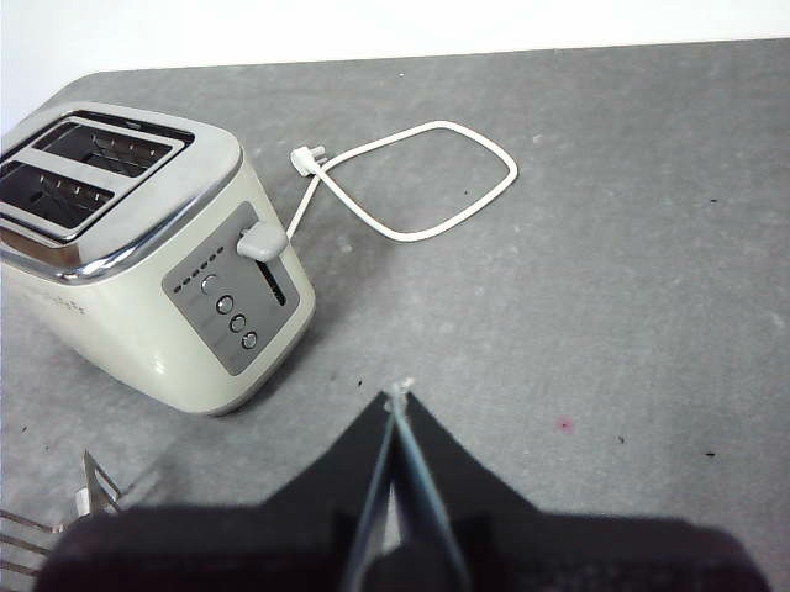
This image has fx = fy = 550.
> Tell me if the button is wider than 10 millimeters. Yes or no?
Yes.
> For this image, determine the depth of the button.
About 373 millimeters.
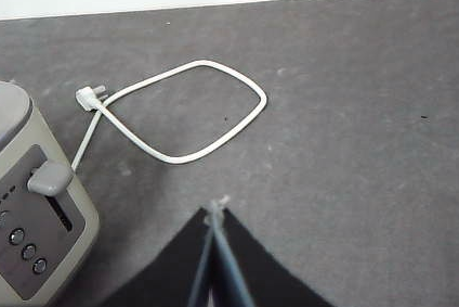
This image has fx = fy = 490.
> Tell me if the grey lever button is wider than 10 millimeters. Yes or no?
Yes.
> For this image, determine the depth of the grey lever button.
About 382 millimeters.
